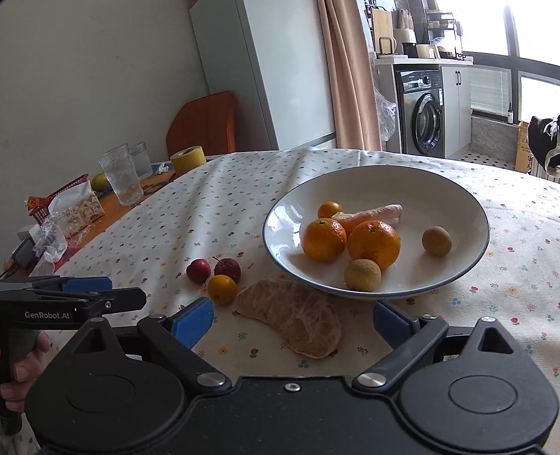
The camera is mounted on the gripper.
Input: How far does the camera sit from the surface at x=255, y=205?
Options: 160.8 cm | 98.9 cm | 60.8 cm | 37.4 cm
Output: 37.4 cm
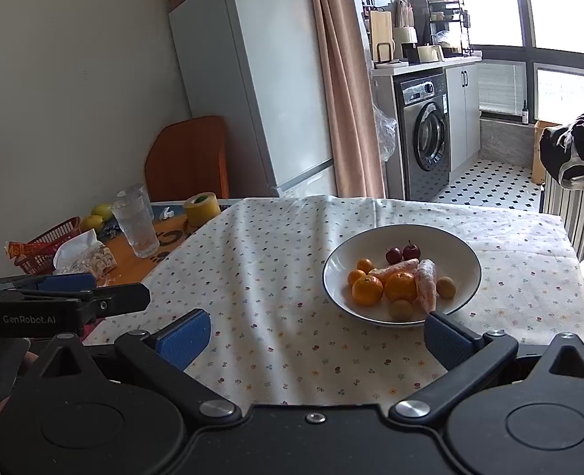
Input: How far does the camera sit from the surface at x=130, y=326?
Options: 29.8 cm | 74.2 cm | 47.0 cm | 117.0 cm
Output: 47.0 cm
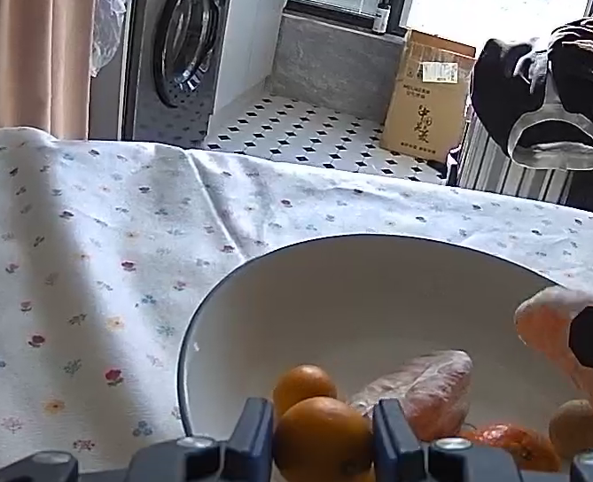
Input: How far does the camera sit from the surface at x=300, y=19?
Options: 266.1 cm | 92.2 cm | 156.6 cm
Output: 266.1 cm
